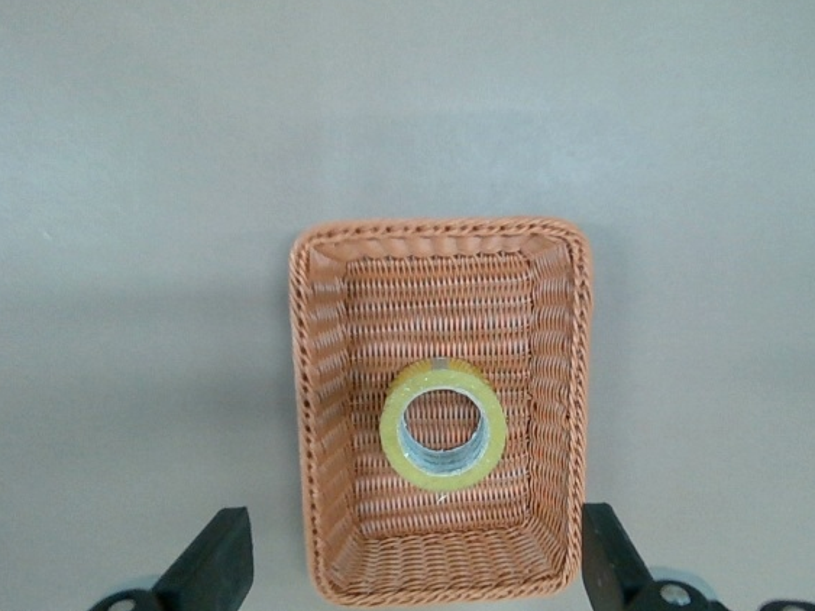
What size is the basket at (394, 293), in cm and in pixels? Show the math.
Actual size ~ 33.8 cm
Opposite edges: (438, 220), (451, 600)
Size in pixels = sqrt((451 - 438)**2 + (600 - 220)**2) = 380 px
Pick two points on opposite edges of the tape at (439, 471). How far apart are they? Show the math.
Actual size ~ 10.8 cm
Opposite edges: (379, 424), (505, 424)
Size in pixels = 505 - 379 = 126 px
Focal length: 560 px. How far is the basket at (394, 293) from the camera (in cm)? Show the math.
Depth = focal length * actual size / size in pixels = 560 * 33.8 / 380 = 49.8 cm
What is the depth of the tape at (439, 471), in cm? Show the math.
Depth = focal length * actual size / size in pixels = 560 * 10.8 / 126 = 48.0 cm
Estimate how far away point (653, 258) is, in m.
0.52
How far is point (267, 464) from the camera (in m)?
0.53
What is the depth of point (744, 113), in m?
0.50
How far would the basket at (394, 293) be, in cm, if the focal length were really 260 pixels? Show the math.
Depth = focal length * actual size / size in pixels = 260 * 33.8 / 380 = 23.1 cm
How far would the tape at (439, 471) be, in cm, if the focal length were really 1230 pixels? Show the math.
Depth = focal length * actual size / size in pixels = 1230 * 10.8 / 126 = 105.4 cm
